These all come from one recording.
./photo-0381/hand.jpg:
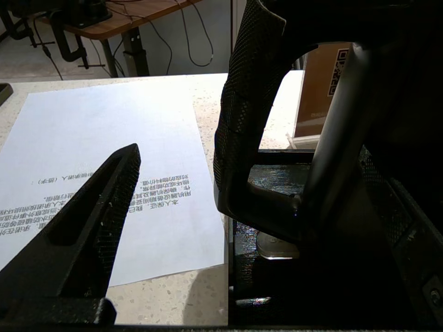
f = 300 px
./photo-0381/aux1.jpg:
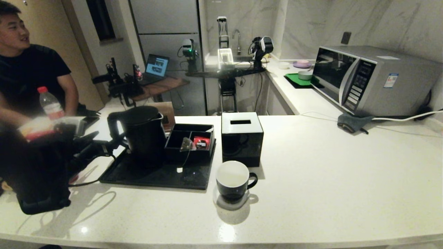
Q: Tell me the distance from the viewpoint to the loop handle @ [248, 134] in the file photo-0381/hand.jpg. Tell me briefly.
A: 13.7 centimetres from the camera.
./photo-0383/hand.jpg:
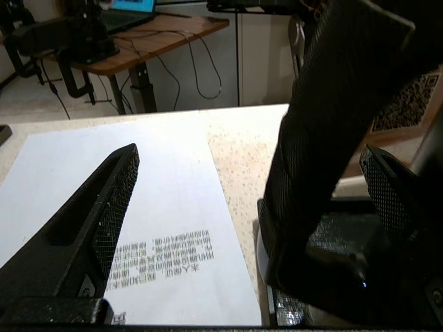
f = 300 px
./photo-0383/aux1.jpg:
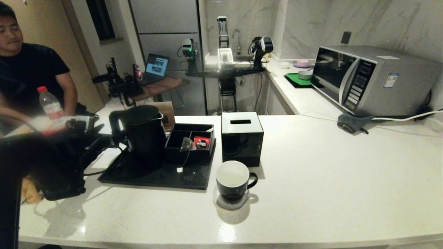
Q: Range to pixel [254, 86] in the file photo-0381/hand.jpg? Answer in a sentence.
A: Its depth is about 12.2 centimetres.
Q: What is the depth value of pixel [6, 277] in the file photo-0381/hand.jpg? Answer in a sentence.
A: Its depth is about 6.9 centimetres.
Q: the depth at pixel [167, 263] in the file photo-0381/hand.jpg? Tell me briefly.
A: Looks like 21.9 centimetres.
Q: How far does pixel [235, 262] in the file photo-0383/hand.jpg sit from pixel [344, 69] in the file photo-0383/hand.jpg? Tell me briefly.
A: Straight line: 17.6 centimetres.
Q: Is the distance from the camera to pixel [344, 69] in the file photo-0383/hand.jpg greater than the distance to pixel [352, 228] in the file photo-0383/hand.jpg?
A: no
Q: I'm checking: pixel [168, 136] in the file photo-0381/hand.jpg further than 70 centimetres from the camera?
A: no
